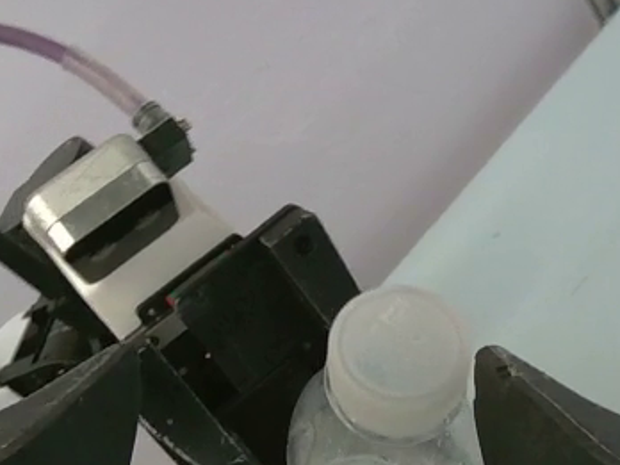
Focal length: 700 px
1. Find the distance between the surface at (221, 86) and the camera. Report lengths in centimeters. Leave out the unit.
79.3
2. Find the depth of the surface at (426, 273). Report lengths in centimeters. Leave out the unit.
84.0
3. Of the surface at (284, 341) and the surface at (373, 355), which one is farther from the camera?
surface at (284, 341)
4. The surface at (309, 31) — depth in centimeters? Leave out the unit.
81.6
